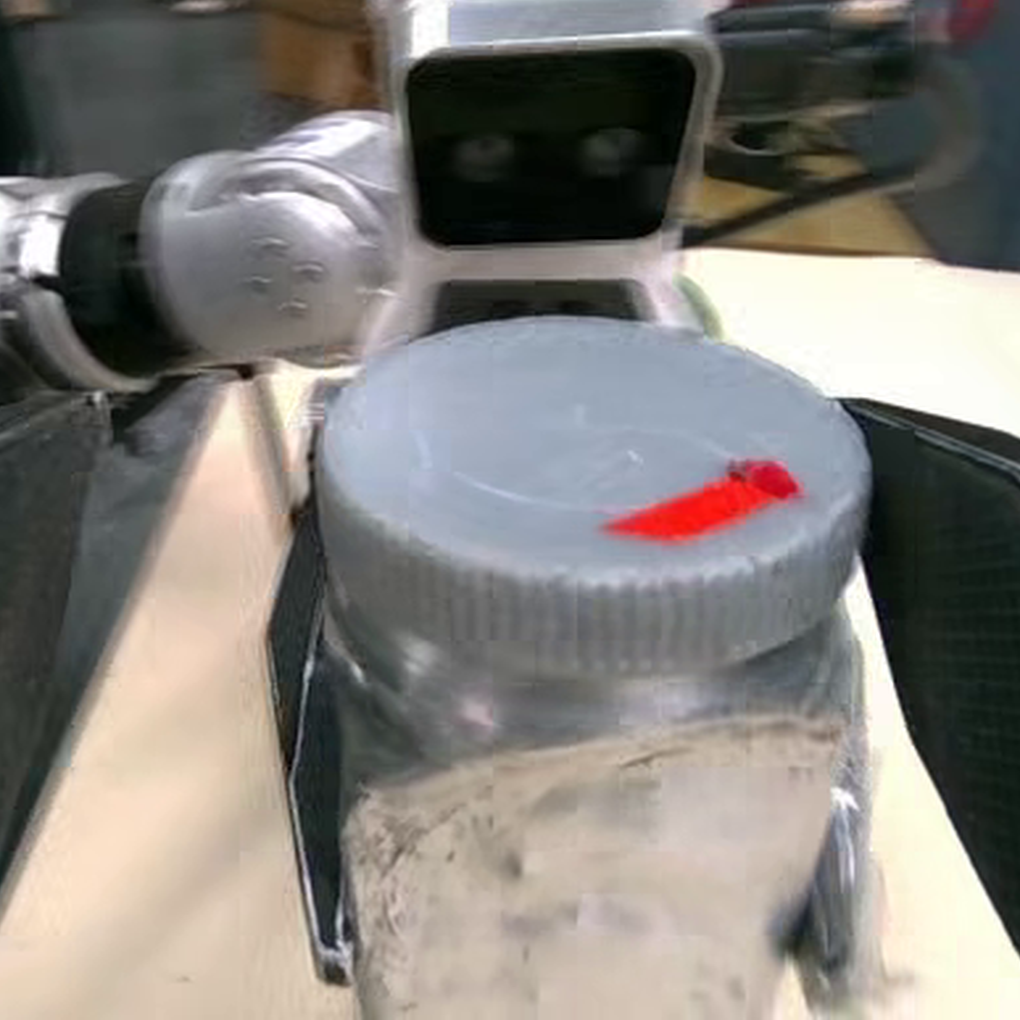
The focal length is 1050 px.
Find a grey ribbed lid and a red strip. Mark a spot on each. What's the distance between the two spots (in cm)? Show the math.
Grey ribbed lid: at (488, 452), depth: about 8.9 cm
Red strip: at (757, 486), depth: about 8.4 cm
Gap in the image plane: about 2.1 cm
Depth gap = 8.9 - 8.4 = 0.5 cm
Total distance = sqrt(gap in the image plane^2 + depth gap^2) = sqrt(2.1^2 + 0.5^2) = 2.2 cm
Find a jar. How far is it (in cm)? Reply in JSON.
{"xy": [594, 525], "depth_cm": 7.9}
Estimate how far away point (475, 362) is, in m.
0.106
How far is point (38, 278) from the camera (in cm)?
26.8
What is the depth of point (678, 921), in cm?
8.9
